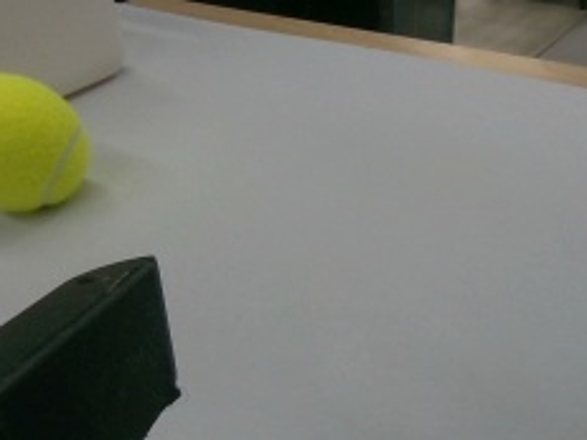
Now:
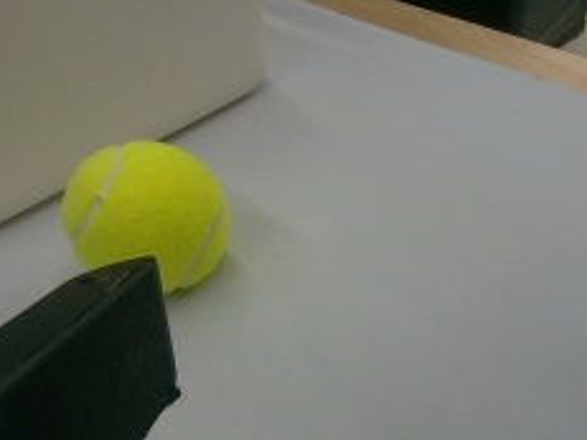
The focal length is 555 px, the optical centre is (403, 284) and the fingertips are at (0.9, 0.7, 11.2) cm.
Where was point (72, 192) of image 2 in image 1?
out of view
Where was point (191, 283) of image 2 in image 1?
[58, 200]
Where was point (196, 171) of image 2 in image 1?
[52, 95]
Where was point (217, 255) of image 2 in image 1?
[79, 173]
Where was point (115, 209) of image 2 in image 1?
out of view
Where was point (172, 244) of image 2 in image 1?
[31, 149]
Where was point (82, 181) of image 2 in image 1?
out of view
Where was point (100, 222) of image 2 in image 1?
out of view
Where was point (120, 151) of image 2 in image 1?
out of view
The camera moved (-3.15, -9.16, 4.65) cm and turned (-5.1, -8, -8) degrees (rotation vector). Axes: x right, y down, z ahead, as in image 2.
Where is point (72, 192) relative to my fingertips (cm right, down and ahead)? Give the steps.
In image 1: out of view, so can't triangulate
Depth by eye ~ 22.3 cm
Right of the camera = (x - centre x) * depth / focal length = (72 - 403) * 22.3 / 555 = -13.3 cm
Down from the camera = (y - centre y) * depth / focal length = (192 - 284) * 22.3 / 555 = -3.7 cm
From the fingertips = (right, down, depth) - fingertips = (-13.3, -3.7, 22.3) - (0.9, 0.7, 11.2) = (-14.2, -4.4, 11.1) cm
Between the fingers? no
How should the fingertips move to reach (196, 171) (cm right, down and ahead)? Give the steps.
In image 1: (52, 95)
Lens distortion: small
Corrected for the turn = (52, 95) rotated by (5.1, 8, 8) degrees = (173, 13)
Disparity in y = 13 - 171 = -158 px
Pixels from centre = 13 - 284 = -271 px
Depth = (focal length * move down - pixels from centre * move ahead) / disparity = (555 * (-9.16) - (-271) * 4.65) / (-158) = (-5083.8 - (-1260.15)) / (-158) = -3823.65 / (-158) = 24.2 cm
Right of the camera = (x - centre x) * depth / focal length = (196 - 403) * 24.2 / 555 = -9.0 cm
Down from the camera = (y - centre y) * depth / focal length = (171 - 284) * 24.2 / 555 = -4.9 cm
From the fingertips = (right, down, depth) - fingertips = (-9.0, -4.9, 24.2) - (0.9, 0.7, 11.2) = (-9.9, -5.6, 13.0) cm
Between the fingers? no
